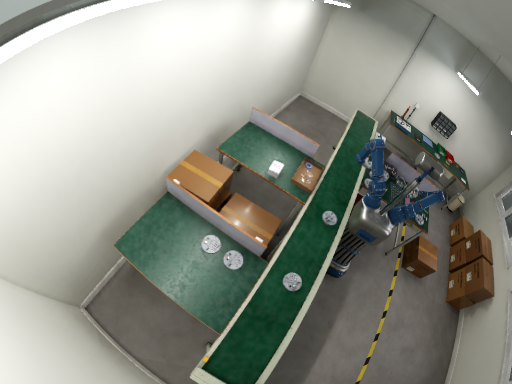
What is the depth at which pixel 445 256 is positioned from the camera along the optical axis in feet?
9.201

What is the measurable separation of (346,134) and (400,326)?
2.480m

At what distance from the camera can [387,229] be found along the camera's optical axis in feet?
5.321

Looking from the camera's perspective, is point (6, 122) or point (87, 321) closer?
point (6, 122)

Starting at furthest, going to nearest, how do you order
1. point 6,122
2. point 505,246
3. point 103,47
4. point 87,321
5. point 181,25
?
point 505,246
point 87,321
point 181,25
point 103,47
point 6,122

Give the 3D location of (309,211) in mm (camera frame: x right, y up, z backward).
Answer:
(430, -157, -1799)

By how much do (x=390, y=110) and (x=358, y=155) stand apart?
8.446ft

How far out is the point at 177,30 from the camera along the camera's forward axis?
3.296 feet

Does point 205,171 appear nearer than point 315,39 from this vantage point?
Yes

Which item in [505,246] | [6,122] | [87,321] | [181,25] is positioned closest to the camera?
[6,122]

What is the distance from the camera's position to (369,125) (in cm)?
285.4

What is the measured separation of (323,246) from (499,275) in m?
3.234

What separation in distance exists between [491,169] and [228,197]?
192.72 inches

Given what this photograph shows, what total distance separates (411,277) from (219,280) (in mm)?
2682

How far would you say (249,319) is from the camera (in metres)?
1.248

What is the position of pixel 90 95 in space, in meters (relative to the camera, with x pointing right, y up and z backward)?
(-0.773, 0.451, -0.804)

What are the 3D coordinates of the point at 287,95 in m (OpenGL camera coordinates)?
(0.538, 1.647, -3.639)

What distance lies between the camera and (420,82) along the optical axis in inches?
111.18

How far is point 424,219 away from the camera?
207.3 centimetres

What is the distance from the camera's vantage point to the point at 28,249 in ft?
2.610

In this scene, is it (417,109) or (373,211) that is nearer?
(373,211)

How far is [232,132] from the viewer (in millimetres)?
2602

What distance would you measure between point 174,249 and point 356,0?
420.6 cm
